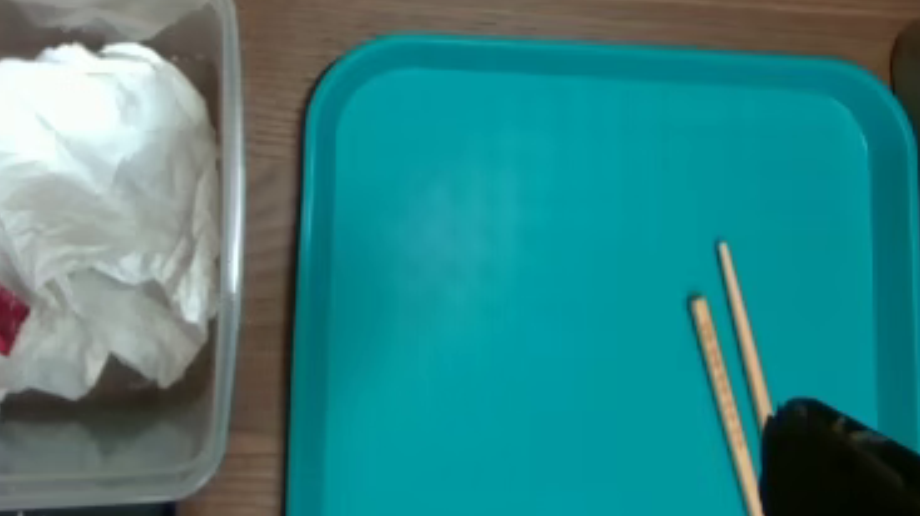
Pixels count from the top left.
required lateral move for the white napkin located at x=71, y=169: left
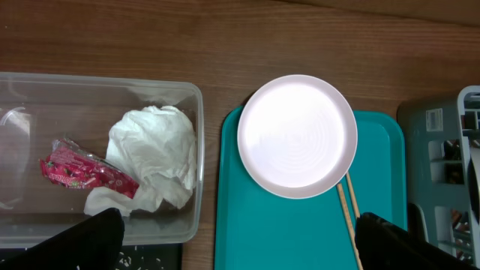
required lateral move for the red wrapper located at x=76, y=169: left
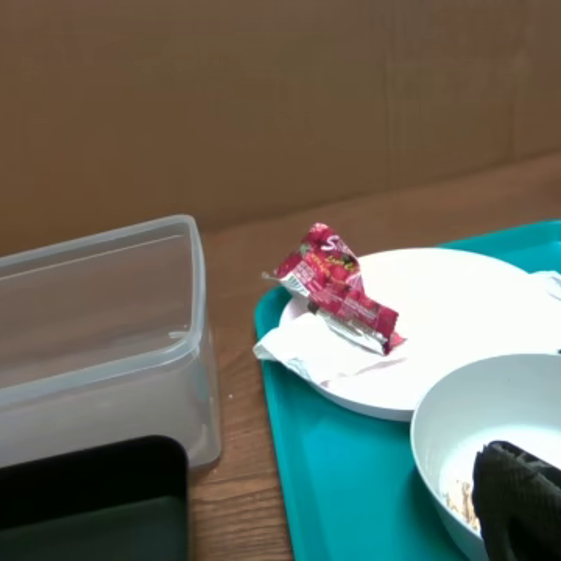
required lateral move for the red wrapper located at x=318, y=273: right
